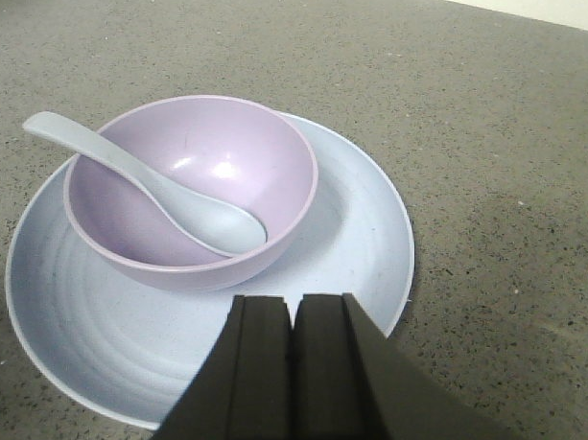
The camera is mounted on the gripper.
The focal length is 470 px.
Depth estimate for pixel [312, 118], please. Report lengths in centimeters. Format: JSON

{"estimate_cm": 38.3}

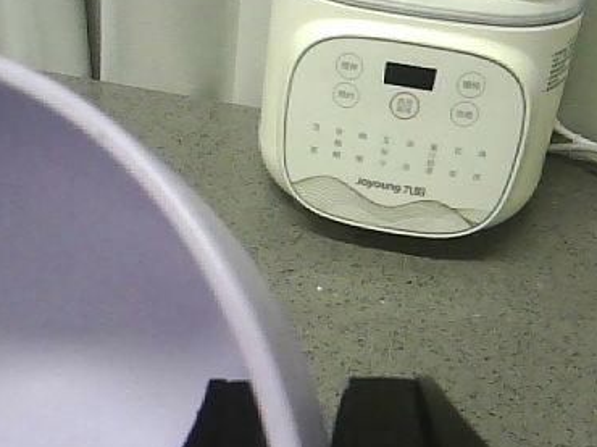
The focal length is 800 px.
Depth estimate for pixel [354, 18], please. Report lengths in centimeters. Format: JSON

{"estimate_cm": 46.6}

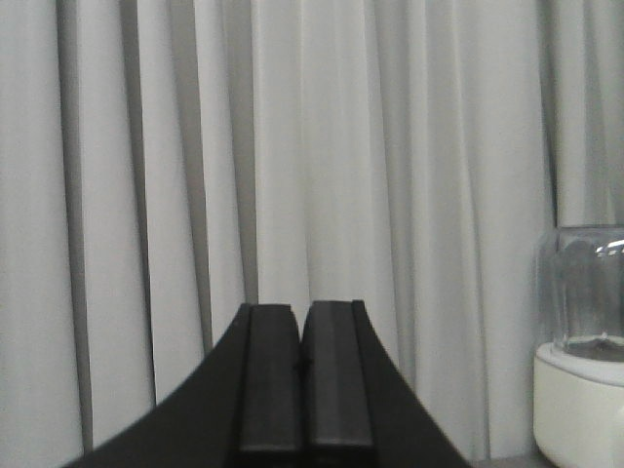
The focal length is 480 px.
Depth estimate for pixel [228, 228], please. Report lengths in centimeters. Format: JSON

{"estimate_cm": 71.9}

